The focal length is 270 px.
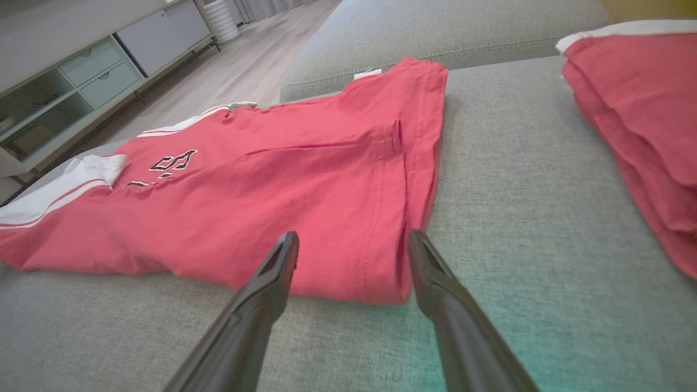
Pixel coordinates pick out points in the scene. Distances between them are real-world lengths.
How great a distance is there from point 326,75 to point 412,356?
0.459 meters

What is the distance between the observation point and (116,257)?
0.172m

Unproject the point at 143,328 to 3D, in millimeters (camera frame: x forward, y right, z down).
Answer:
(144, -113, 61)

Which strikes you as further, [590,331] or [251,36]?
[251,36]

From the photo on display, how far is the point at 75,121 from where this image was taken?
161.9cm

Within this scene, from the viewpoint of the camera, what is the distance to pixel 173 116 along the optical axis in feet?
5.458

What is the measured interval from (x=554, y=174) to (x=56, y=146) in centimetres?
229.9

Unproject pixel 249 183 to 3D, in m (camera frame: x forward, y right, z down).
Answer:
(0.180, -0.067, -0.023)

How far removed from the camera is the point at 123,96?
178.6 centimetres

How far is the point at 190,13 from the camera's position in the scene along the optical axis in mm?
2255

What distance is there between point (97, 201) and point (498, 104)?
33.8 centimetres

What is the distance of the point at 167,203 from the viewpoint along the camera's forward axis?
0.192 m

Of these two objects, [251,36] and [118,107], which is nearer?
[118,107]

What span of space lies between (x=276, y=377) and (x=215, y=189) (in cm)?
12.9

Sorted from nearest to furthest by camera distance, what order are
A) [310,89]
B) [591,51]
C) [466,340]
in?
[466,340] < [591,51] < [310,89]

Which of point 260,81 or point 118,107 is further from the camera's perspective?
point 118,107

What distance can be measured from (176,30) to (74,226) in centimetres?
274.4

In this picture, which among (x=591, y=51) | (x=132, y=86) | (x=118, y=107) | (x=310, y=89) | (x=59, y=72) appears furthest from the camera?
(x=118, y=107)

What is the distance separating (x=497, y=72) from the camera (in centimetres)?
23.1

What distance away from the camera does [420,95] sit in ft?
0.634

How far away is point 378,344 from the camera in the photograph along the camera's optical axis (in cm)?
10.8

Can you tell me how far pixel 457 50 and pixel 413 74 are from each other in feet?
0.785

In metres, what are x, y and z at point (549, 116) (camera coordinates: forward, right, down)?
(0.168, 0.128, -0.065)
